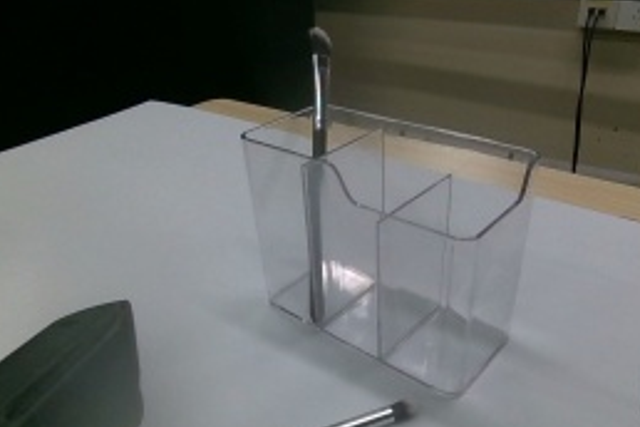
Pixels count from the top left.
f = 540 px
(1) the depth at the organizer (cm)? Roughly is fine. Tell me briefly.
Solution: 22 cm, roughly.
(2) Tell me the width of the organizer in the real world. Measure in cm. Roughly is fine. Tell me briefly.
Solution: I'd say 13 cm.
